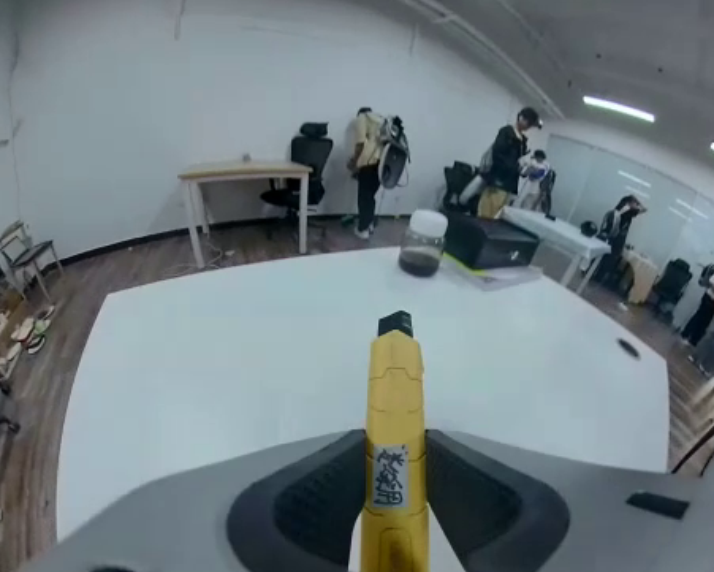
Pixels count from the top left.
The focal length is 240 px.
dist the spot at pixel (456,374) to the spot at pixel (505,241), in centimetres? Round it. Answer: ~33 cm
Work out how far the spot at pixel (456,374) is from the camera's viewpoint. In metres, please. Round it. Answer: ~0.23 m
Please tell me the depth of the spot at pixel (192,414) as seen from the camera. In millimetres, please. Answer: ~169 mm
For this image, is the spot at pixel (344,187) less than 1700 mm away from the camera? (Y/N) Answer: N
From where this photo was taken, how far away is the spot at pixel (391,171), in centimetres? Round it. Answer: ~240 cm
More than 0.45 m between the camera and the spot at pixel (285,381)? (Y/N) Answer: N
